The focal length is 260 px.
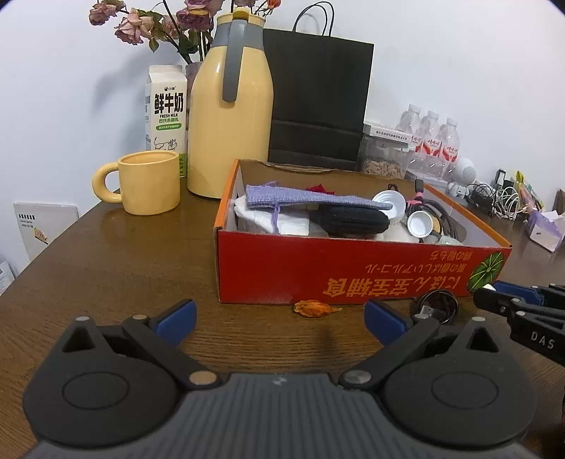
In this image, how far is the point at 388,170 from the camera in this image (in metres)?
0.52

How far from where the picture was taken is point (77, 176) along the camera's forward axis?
63.7 centimetres

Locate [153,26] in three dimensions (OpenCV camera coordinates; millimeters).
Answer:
(-233, -384, 325)

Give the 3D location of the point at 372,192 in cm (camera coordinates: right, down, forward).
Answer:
(15.2, -7.3, 41.6)

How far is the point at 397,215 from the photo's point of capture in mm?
269

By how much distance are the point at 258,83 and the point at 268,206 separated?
23.8 cm

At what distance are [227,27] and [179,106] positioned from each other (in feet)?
0.61

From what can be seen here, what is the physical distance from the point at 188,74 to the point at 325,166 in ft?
1.13

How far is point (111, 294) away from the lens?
0.20 m

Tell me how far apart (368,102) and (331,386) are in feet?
2.20

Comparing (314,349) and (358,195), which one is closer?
(314,349)

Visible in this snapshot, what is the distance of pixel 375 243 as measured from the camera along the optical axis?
0.630ft

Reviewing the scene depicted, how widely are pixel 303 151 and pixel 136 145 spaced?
0.45 meters

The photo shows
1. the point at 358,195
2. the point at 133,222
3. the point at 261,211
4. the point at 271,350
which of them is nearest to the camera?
the point at 271,350

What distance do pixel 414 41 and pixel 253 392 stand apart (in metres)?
0.78

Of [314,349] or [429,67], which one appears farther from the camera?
[429,67]

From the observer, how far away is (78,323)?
7.2 cm

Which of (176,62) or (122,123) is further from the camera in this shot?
(122,123)

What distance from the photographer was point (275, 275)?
0.20 metres

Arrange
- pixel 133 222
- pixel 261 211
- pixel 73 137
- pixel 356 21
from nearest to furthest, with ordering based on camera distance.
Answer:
pixel 261 211 < pixel 133 222 < pixel 356 21 < pixel 73 137

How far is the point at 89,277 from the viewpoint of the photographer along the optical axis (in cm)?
21.5

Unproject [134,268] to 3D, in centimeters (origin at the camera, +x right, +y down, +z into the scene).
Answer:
(-14.9, 3.3, 23.9)

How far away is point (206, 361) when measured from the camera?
0.534ft
